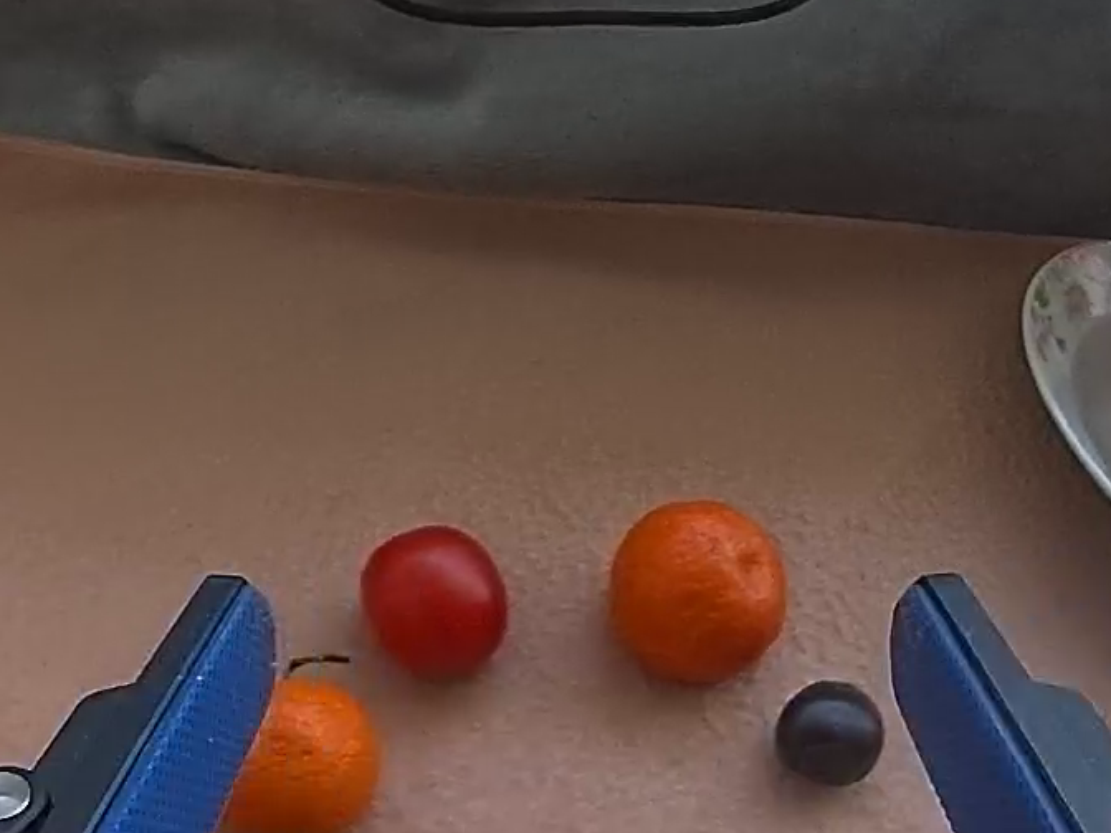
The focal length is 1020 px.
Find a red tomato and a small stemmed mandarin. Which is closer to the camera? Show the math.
Red tomato: at (435, 597), depth ≈ 20.4 cm
Small stemmed mandarin: at (313, 761), depth ≈ 16.5 cm
Depths: 16.5 < 20.4
Closer to the camera: small stemmed mandarin
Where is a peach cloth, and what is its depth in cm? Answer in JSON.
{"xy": [108, 379], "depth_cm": 25.5}
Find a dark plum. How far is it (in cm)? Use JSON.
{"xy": [827, 733], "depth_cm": 19.7}
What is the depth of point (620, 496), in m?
0.257
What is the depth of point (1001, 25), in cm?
28.0
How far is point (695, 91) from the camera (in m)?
0.293
